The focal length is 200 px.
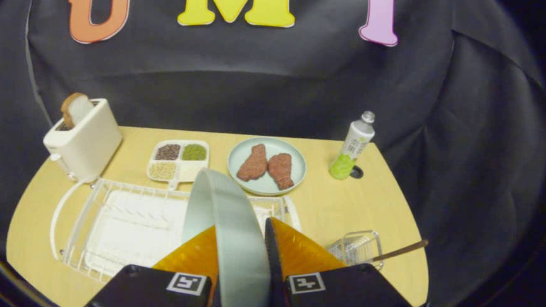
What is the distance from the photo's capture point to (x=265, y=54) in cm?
54.9

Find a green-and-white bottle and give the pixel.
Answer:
(352, 147)

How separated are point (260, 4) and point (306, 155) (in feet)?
1.750

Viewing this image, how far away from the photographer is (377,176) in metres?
0.560

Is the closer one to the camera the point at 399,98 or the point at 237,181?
the point at 237,181

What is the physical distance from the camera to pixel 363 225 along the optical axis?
1.387 feet

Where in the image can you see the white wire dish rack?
[119,225]

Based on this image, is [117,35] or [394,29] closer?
[117,35]

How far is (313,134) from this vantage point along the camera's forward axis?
0.789 meters

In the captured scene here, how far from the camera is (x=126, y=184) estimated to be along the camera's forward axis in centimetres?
34.9

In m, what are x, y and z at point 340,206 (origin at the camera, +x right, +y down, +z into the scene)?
(0.164, 0.148, 0.459)

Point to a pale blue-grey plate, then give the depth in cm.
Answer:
(229, 236), 9.2 cm

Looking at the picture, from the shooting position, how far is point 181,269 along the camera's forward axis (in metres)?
0.073

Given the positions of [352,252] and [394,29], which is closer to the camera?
[352,252]

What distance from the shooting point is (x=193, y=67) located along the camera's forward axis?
1.794 feet

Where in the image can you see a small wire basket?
(357, 247)

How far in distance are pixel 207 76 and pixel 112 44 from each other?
37.9 cm

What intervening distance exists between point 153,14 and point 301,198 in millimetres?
728

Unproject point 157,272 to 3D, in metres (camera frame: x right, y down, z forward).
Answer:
(-0.046, 0.060, 0.061)

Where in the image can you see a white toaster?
(84,139)

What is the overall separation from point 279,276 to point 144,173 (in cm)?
49.7

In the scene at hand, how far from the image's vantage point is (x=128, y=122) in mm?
650

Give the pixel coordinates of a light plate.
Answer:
(266,165)
